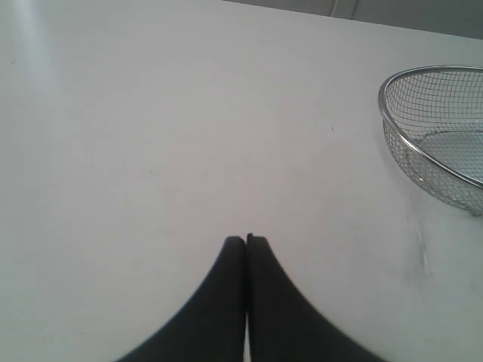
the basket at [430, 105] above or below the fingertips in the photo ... above
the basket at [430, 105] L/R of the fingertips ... right
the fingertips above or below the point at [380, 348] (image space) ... above
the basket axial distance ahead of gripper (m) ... 0.352
